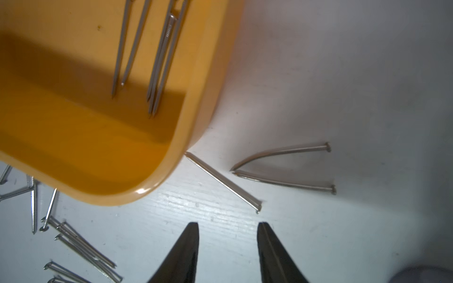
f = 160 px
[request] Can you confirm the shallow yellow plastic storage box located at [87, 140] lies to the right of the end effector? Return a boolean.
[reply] False
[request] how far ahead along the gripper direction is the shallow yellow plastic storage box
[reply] 3.5 centimetres
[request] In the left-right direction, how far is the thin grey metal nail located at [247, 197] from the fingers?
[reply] Right by 1.7 centimetres
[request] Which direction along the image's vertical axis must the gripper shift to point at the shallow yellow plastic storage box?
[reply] Up
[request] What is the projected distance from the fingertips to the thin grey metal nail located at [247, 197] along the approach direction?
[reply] 3.5 centimetres
